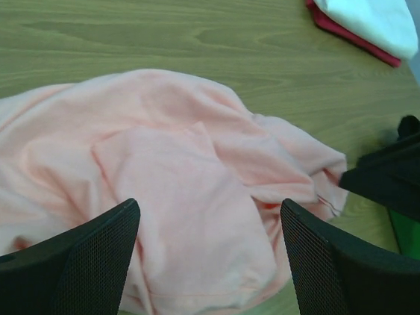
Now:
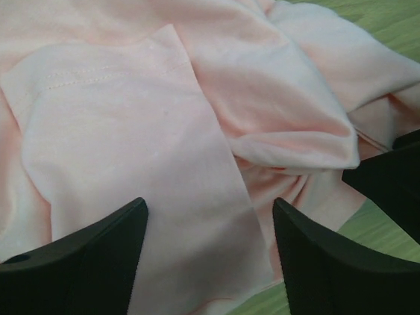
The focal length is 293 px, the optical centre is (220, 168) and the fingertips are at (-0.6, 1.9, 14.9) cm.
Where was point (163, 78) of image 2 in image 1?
[197, 152]
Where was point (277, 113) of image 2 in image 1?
[268, 174]
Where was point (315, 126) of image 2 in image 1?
[292, 180]
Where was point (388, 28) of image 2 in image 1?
[318, 134]
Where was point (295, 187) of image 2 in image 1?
[275, 228]
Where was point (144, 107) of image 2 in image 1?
[190, 167]
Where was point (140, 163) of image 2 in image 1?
[192, 200]
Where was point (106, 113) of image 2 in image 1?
[168, 169]
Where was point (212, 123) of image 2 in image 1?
[233, 177]
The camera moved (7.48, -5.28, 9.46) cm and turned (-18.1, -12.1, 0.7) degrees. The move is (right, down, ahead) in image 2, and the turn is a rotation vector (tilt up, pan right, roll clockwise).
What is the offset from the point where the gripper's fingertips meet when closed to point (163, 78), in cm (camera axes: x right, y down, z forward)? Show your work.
Match in image 1: (197, 152)
Lens distortion: small
Without the rotation = (197, 152) rotated by (18.1, 12.1, -0.7) degrees = (259, 53)
Shift in x = 259 - 163 = 96 px
Pixels from centre = 259 - 220 = 39 px
Depth = (focal length * move right - pixels from centre * move ahead) / shift = (293 * 7.48 - 39 * 9.46) / 96 = (2191.64 - 368.94) / 96 = 1822.7 / 96 = 19.0 cm
Right of the camera = (x - centre x) * depth / focal length = (163 - 220) * 19.0 / 293 = -3.7 cm
Down from the camera = (y - centre y) * depth / focal length = (78 - 168) * 19.0 / 293 = -5.8 cm
Offset = (right, down, depth) - fingertips = (-3.7, -5.8, 19.0) - (-0.6, 1.9, 14.9) = (-3.1, -7.7, 4.1) cm
Would closing now pinch that exact spot? no
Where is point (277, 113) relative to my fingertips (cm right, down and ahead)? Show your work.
Match in image 1: (268, 174)
Lens distortion: small
Without the rotation = (268, 174) rotated by (18.1, 12.1, -0.7) degrees = (339, 75)
Shift in x = 339 - 277 = 62 px
Pixels from centre = 339 - 220 = 119 px
Depth = (focal length * move right - pixels from centre * move ahead) / shift = (293 * 7.48 - 119 * 9.46) / 62 = (2191.64 - 1125.74) / 62 = 1065.9 / 62 = 17.2 cm
Right of the camera = (x - centre x) * depth / focal length = (277 - 220) * 17.2 / 293 = 3.3 cm
Down from the camera = (y - centre y) * depth / focal length = (113 - 168) * 17.2 / 293 = -3.2 cm
Offset = (right, down, depth) - fingertips = (3.3, -3.2, 17.2) - (-0.6, 1.9, 14.9) = (3.9, -5.1, 2.3) cm
Would closing now pinch that exact spot? no
